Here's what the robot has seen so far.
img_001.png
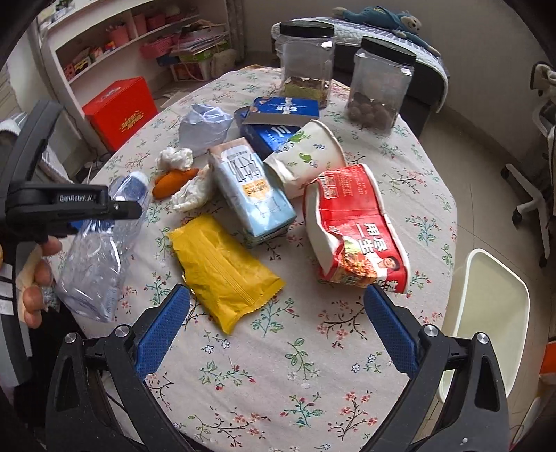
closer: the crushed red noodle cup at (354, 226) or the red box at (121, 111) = crushed red noodle cup
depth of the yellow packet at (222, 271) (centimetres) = 20.0
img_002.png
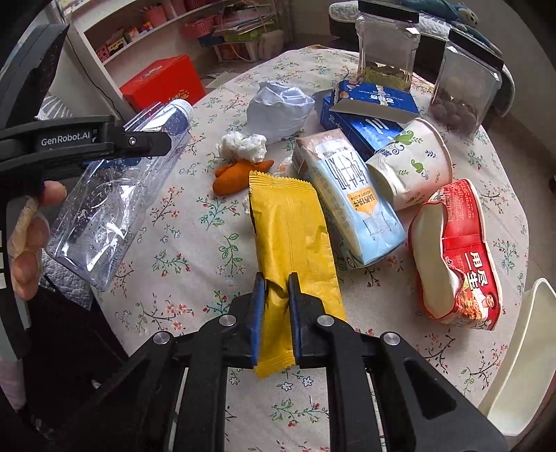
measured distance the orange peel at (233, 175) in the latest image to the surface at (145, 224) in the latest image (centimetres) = 13.8
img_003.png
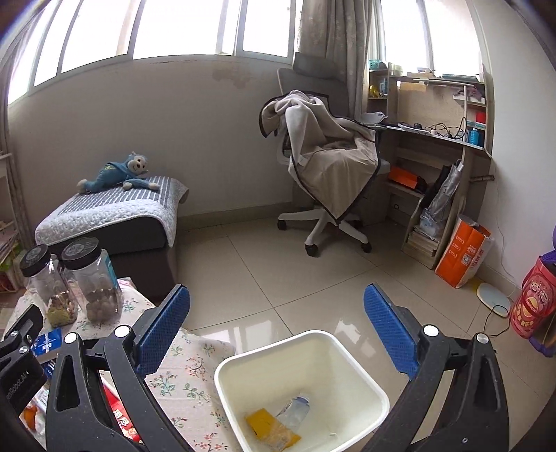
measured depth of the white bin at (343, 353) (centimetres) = 30.8
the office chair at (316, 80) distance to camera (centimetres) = 109.3
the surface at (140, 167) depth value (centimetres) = 77.1
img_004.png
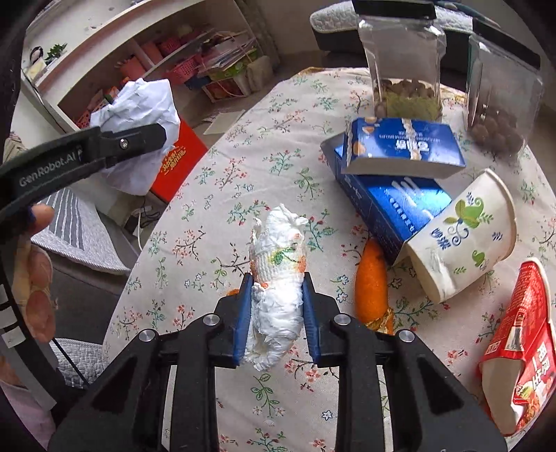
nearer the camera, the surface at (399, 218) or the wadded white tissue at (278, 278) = wadded white tissue at (278, 278)
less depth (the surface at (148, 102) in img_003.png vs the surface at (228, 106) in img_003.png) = surface at (148, 102) in img_003.png
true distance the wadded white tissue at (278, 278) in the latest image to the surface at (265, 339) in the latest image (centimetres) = 3.3
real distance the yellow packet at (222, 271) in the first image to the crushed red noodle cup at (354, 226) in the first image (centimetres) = 13.3
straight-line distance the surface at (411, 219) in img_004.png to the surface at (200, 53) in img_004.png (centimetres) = 118.1
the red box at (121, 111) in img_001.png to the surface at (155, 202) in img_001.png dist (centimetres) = 64.0
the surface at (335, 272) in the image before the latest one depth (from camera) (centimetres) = 94.7
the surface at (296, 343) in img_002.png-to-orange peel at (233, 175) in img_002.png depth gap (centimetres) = 15.2
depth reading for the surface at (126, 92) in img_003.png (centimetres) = 74.9
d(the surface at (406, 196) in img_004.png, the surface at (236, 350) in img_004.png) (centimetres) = 14.7
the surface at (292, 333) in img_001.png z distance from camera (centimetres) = 18.5
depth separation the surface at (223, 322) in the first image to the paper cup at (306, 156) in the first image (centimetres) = 3.5
